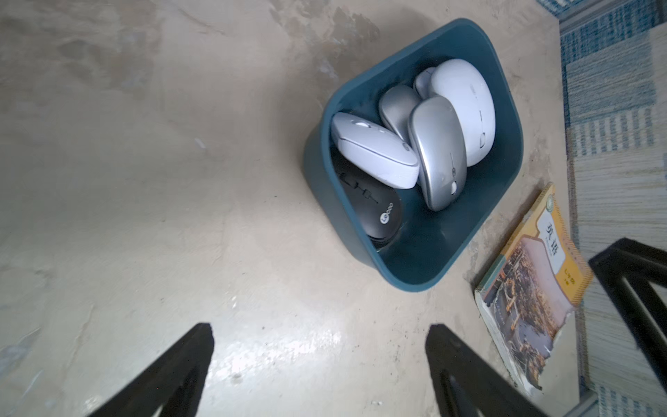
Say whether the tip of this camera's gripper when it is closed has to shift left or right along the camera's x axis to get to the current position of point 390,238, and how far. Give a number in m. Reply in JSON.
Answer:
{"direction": "right", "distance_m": 0.062}

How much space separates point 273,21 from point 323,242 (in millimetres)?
189

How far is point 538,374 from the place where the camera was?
35.0cm

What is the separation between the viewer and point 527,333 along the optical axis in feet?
1.148

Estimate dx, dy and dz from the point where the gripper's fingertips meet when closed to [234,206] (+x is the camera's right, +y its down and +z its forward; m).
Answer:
(-0.069, -0.048, 0.089)

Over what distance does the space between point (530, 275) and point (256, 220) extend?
0.426 meters

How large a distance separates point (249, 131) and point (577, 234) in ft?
2.343

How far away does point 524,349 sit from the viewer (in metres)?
0.341

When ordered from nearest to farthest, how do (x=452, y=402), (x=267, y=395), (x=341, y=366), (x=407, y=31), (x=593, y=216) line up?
(x=452, y=402), (x=267, y=395), (x=341, y=366), (x=407, y=31), (x=593, y=216)

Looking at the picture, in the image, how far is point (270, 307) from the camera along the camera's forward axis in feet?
0.635

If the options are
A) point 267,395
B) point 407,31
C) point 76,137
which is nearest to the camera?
point 76,137

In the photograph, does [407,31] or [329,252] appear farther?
[407,31]

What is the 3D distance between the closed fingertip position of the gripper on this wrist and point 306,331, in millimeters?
126

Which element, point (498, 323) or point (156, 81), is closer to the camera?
point (156, 81)

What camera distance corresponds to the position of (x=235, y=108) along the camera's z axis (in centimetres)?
18.7

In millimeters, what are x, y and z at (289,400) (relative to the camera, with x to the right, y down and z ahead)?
(-28, 158, 198)

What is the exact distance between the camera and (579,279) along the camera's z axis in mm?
419

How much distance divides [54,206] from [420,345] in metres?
0.338

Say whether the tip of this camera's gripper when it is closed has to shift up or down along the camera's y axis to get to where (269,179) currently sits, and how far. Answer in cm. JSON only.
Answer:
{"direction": "up", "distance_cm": 6.8}

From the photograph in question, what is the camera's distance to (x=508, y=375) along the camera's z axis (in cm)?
34.5

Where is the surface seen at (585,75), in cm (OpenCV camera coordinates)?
(57.9, -25.9, 51.1)

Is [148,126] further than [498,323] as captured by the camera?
No

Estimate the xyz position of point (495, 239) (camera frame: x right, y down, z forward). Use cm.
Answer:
(25.7, 5.2, 34.6)

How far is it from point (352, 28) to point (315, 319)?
0.272 metres

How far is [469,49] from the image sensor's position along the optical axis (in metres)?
0.249

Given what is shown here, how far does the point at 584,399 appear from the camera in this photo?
0.470 meters

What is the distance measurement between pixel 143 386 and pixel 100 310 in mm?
126
